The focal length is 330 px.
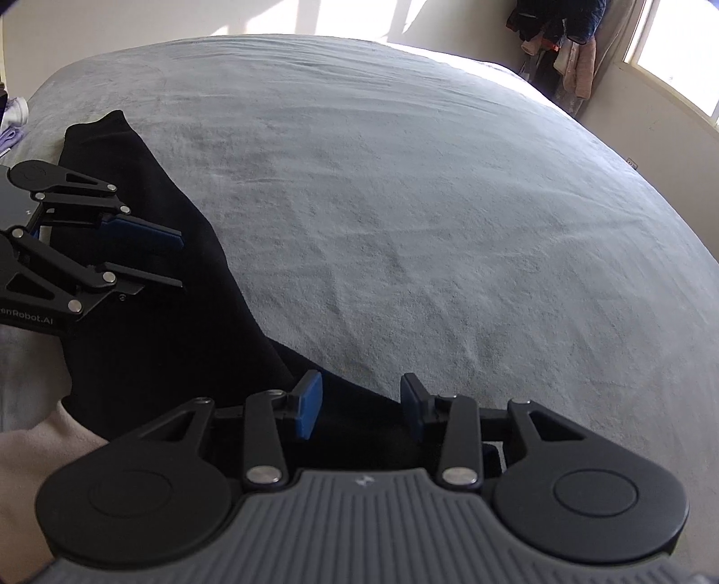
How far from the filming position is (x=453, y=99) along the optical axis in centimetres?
57.4

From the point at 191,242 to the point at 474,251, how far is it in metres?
0.216

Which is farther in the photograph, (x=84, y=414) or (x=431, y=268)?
(x=431, y=268)

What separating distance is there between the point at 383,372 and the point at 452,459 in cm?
11.9

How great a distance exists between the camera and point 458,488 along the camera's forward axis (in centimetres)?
5.3

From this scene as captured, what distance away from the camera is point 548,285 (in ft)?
0.847

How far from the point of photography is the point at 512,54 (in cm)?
165.5

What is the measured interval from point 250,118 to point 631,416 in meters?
0.487

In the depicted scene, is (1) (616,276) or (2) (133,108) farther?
(2) (133,108)

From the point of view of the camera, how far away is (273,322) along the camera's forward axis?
186 millimetres

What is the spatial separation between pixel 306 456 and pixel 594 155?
925 mm

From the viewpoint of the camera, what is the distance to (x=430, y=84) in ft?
2.038

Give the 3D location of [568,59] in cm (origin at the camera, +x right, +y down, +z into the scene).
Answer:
(124.2, -144.2, 133.2)

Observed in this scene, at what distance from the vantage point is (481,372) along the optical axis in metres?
0.192

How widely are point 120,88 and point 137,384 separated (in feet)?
1.943

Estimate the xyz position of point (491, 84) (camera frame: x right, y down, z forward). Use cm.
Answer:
(39.7, -65.5, 81.5)

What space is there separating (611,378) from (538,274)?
11.2 cm

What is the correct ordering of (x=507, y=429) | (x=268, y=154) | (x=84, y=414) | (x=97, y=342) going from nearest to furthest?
(x=507, y=429), (x=84, y=414), (x=97, y=342), (x=268, y=154)

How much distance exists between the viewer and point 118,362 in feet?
0.473

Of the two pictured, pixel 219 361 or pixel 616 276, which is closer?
pixel 219 361

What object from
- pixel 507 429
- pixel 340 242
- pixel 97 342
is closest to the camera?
pixel 507 429

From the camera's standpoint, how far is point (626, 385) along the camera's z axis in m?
0.206

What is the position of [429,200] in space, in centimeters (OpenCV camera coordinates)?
(6.3, -9.2, 29.8)
